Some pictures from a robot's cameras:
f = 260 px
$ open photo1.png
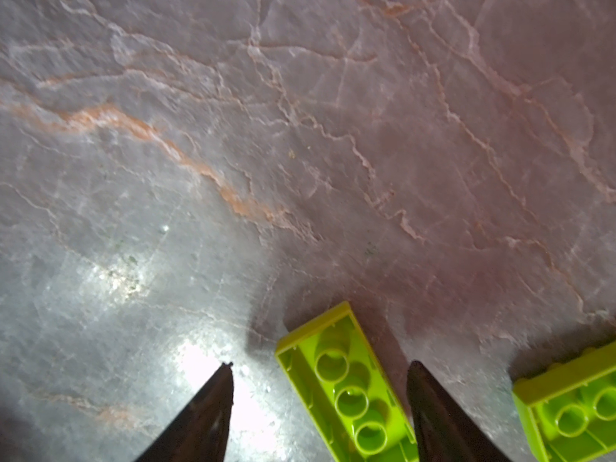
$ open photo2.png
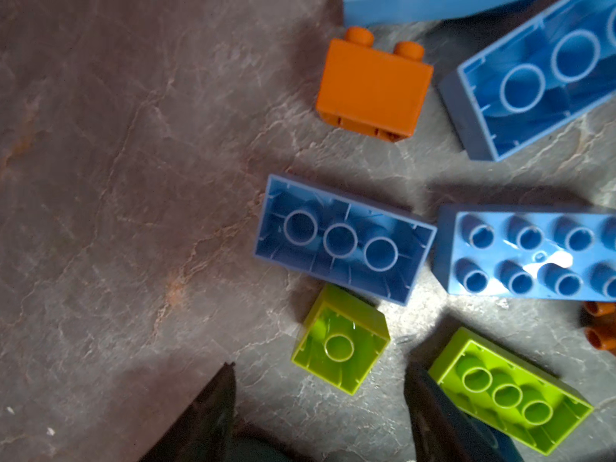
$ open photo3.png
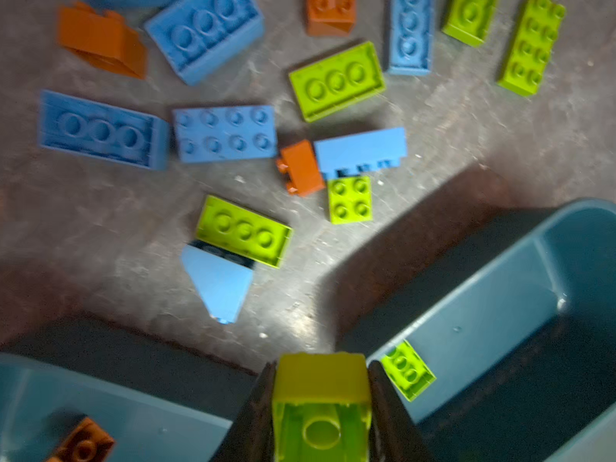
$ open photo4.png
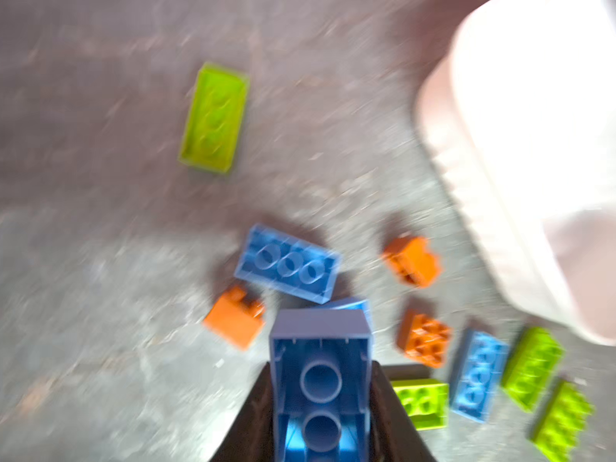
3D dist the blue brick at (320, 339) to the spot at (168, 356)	15.0 centimetres.
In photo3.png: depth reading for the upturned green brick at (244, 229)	19.8 centimetres.
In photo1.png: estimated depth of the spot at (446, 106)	9.7 centimetres.
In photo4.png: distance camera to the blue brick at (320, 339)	8.2 centimetres.
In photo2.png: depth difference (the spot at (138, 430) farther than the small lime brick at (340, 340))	5.6 centimetres.
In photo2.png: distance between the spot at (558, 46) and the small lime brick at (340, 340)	12.3 centimetres.
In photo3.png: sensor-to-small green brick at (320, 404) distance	8.1 centimetres.
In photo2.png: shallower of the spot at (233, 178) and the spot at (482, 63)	The spot at (482, 63).
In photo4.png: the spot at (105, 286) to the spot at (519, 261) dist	29.2 centimetres.
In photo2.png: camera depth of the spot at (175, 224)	13.3 centimetres.
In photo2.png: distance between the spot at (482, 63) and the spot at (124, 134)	15.1 centimetres.
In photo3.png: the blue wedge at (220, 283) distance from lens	18.0 centimetres.
